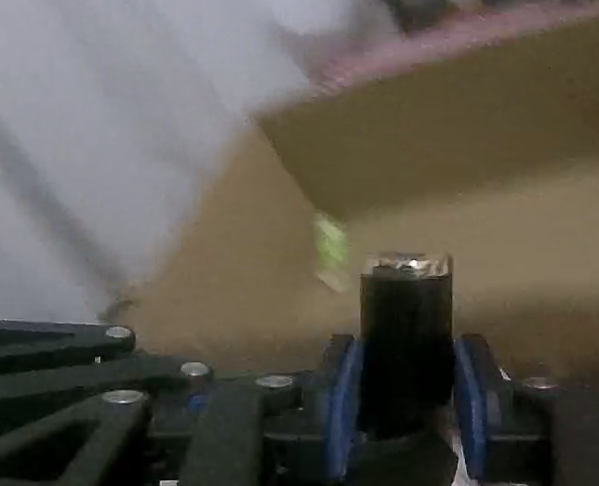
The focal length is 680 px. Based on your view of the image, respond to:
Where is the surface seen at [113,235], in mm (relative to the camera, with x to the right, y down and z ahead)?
(-394, -11, 1454)

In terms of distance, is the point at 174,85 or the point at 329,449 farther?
the point at 174,85

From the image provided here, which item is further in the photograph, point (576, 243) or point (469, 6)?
point (469, 6)

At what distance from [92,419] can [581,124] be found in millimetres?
387

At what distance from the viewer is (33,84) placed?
130.5cm

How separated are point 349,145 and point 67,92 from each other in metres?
1.05

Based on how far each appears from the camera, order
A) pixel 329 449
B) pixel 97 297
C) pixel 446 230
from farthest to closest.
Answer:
1. pixel 97 297
2. pixel 446 230
3. pixel 329 449

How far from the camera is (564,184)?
15.83 inches

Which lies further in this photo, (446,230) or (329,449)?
(446,230)

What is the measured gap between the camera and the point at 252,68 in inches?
63.33

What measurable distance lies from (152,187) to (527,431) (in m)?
1.48

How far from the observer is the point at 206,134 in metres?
1.62

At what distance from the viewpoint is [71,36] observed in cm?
135.9

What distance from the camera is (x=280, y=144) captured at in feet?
1.62

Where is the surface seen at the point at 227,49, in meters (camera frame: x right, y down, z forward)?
(-0.174, -0.443, 1.588)

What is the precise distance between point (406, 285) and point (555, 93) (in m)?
0.31

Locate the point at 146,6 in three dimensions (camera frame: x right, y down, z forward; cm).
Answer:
(-35.5, -51.8, 149.2)

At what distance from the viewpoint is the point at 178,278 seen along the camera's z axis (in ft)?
1.34

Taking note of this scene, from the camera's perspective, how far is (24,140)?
1.30m

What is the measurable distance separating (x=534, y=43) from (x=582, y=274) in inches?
5.47

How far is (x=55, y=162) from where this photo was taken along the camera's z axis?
1349 millimetres

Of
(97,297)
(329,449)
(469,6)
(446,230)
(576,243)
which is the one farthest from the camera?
(97,297)

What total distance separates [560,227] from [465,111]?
0.10 meters
